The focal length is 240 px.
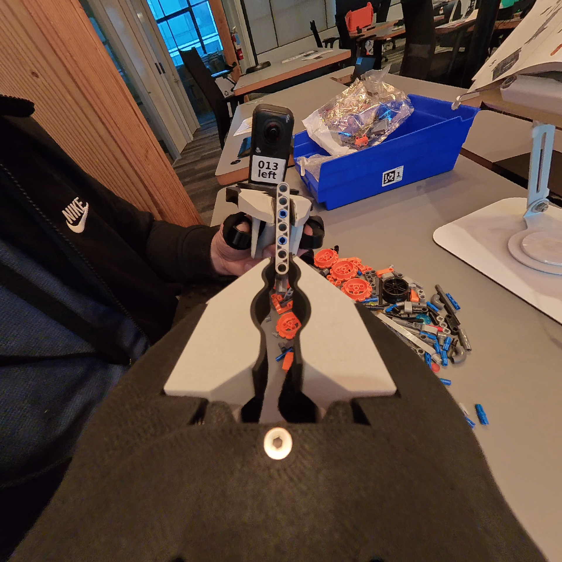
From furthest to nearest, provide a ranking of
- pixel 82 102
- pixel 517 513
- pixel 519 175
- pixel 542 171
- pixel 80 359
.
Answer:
1. pixel 82 102
2. pixel 519 175
3. pixel 542 171
4. pixel 80 359
5. pixel 517 513

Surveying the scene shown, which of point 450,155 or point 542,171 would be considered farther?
point 450,155

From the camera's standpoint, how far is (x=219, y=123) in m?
1.847

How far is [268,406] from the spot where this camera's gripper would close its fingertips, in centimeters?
18.7

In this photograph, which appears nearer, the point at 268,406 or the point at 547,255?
the point at 268,406

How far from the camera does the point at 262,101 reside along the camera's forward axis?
139.3cm

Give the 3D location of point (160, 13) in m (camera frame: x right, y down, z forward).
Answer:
(-2.298, -5.088, 4.487)

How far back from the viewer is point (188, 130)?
4617mm

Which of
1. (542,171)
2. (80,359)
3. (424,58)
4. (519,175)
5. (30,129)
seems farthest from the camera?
(424,58)

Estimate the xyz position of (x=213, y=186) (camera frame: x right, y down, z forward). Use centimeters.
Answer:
(-78.7, -110.8, 275.2)

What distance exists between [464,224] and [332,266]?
21.3 cm

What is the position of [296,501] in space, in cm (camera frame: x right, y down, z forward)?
(0.3, 3.9, 4.2)

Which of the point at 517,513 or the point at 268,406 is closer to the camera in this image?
the point at 517,513

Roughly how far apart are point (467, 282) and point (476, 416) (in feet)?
0.529

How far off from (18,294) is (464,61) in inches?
119.06

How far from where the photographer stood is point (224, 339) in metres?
0.078

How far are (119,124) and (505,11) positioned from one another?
2.558 meters

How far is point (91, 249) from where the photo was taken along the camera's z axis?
0.951 ft

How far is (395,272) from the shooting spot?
331 millimetres

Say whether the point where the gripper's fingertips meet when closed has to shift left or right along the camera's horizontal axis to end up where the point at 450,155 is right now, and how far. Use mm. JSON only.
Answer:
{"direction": "right", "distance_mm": 321}

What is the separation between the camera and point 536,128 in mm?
254

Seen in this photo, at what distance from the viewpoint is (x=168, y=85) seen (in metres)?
4.257

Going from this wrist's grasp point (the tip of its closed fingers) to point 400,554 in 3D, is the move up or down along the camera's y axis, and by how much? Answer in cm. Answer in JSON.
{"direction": "down", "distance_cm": 5.8}

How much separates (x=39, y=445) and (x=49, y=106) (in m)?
0.627

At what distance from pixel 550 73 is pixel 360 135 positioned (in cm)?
35.5

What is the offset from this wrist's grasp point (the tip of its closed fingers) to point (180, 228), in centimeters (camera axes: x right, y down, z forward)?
(-18.1, -7.9, 27.0)

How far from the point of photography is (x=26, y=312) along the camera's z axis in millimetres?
211
